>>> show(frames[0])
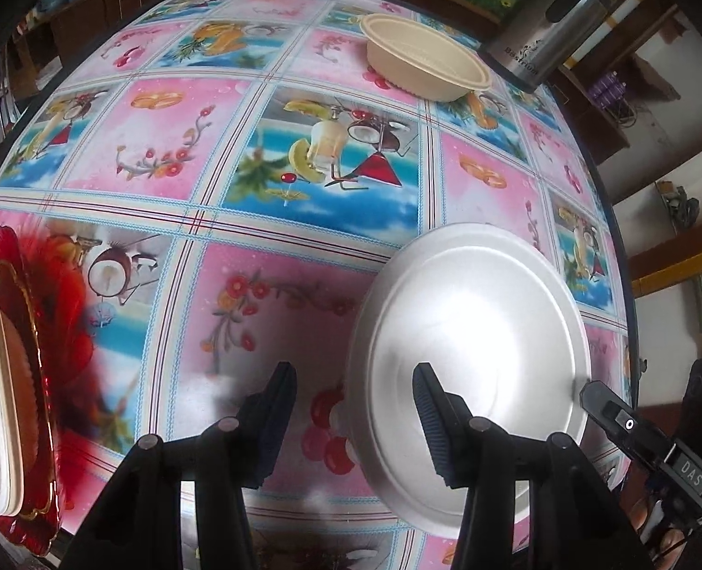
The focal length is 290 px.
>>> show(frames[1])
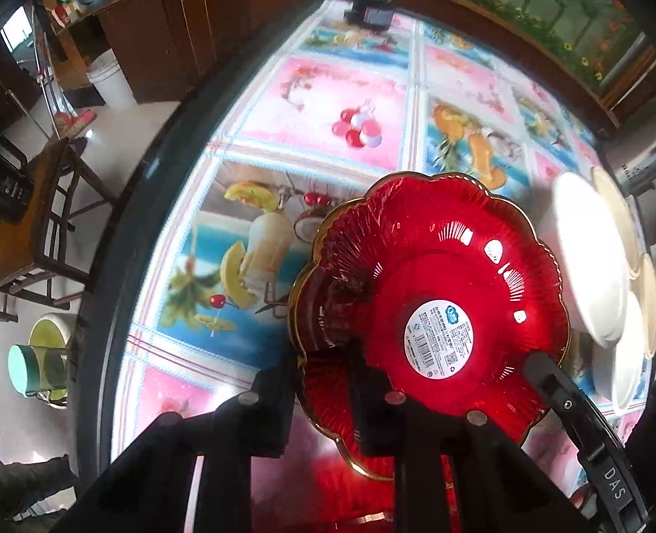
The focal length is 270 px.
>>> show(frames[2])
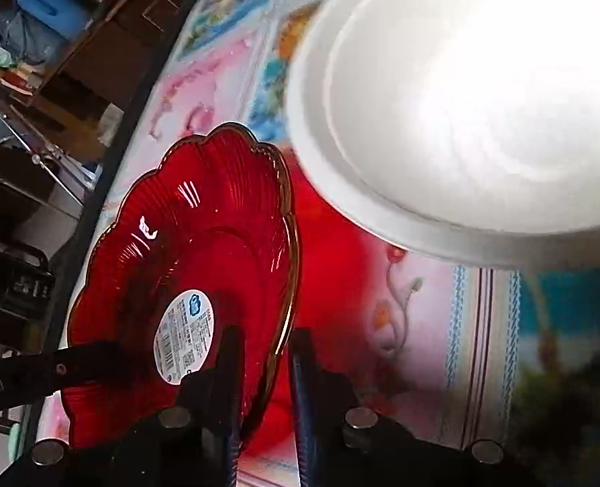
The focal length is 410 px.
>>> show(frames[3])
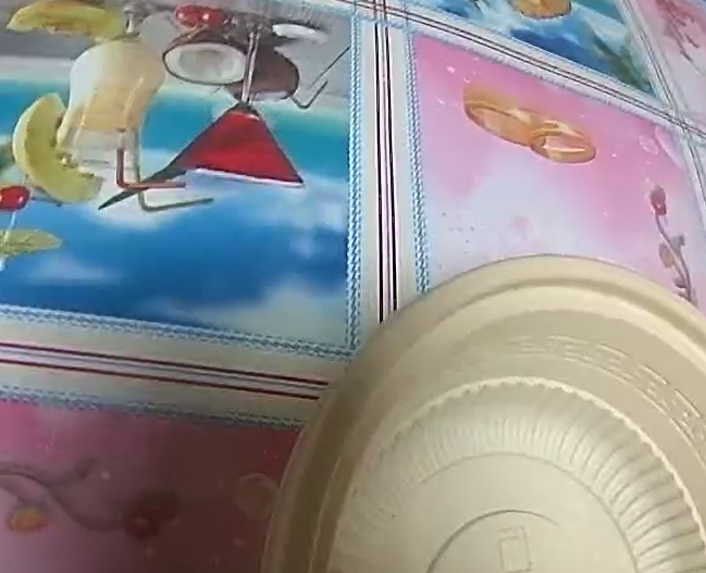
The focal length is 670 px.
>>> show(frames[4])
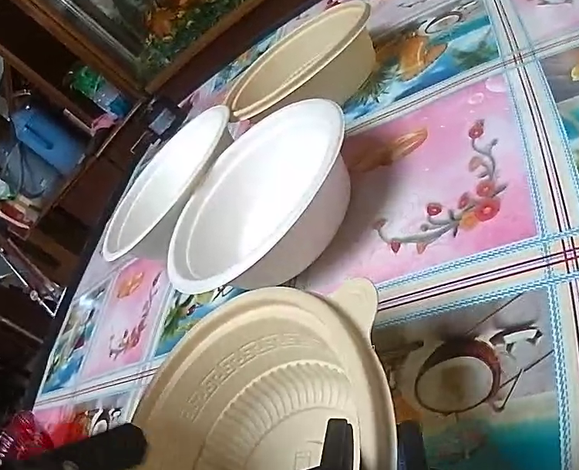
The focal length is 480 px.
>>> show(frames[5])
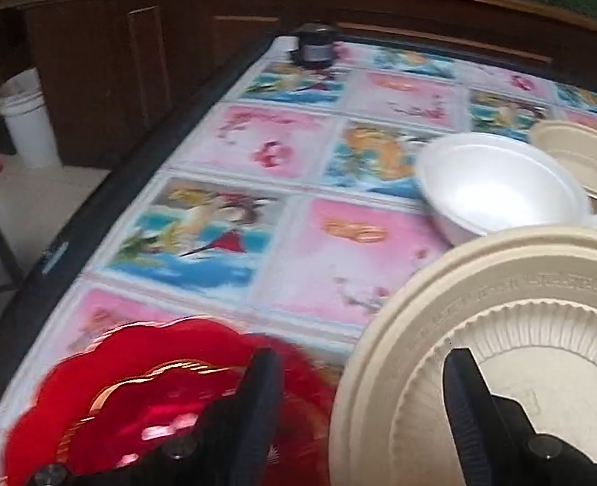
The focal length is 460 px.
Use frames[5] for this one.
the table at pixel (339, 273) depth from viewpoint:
35.1 cm.
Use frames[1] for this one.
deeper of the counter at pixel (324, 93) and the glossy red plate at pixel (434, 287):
The counter.
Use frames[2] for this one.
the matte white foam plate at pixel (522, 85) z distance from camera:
13.8 cm.
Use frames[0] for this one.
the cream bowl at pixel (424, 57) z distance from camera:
25.9 cm.
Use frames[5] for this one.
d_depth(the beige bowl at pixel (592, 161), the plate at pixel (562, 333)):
29.6 cm.
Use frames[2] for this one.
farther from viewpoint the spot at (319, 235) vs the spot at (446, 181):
The spot at (319, 235).
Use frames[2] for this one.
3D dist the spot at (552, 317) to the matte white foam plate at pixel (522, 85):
9.0 cm.
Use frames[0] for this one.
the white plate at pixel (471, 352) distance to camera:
15.5 cm.
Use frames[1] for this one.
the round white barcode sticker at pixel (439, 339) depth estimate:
13.7 cm.
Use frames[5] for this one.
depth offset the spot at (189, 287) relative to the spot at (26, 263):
-103.9 cm.
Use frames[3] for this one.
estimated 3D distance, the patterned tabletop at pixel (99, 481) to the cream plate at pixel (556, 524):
10.5 cm.
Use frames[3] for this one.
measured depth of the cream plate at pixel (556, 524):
14.7 cm.
